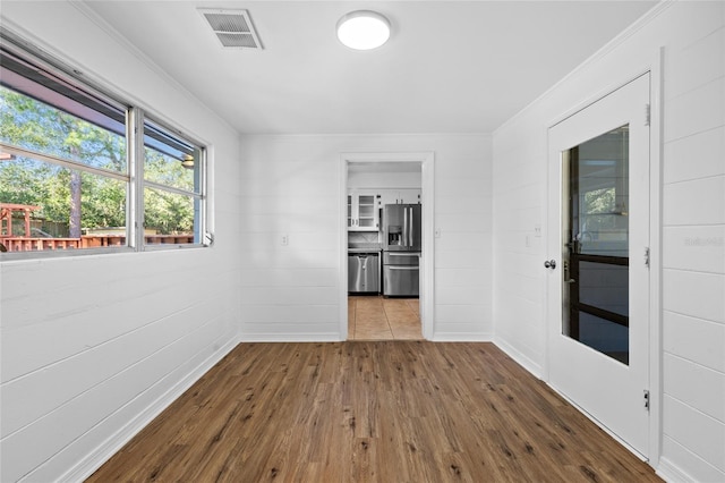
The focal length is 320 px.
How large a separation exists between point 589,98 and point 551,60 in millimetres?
361

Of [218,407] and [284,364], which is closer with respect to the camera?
[218,407]

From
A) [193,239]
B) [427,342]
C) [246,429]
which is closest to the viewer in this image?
[246,429]

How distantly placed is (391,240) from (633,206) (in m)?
4.79

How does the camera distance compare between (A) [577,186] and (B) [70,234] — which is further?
(A) [577,186]

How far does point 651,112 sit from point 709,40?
0.34 meters

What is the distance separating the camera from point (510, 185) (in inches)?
130

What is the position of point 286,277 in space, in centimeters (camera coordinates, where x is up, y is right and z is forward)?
(-41, -89, 371)

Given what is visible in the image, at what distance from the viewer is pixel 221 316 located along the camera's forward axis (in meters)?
3.23

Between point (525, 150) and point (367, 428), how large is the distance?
271 centimetres

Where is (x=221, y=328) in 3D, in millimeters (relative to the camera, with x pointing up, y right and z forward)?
(-873, -1421, 3227)

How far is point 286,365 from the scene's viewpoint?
300 cm

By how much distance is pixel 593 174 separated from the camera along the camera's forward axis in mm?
2172

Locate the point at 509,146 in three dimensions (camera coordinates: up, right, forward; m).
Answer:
(0.98, 1.52, 3.32)

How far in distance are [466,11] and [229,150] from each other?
267 cm

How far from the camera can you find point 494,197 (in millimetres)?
3680

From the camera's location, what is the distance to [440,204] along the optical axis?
3713mm

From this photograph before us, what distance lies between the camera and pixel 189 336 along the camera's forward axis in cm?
263

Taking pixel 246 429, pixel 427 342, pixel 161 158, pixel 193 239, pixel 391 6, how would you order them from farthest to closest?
pixel 427 342 → pixel 193 239 → pixel 161 158 → pixel 246 429 → pixel 391 6

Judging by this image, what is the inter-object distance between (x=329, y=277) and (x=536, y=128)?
2.54 m

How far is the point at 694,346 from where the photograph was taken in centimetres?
149

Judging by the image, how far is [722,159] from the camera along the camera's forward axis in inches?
54.3

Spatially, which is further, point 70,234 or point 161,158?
point 161,158
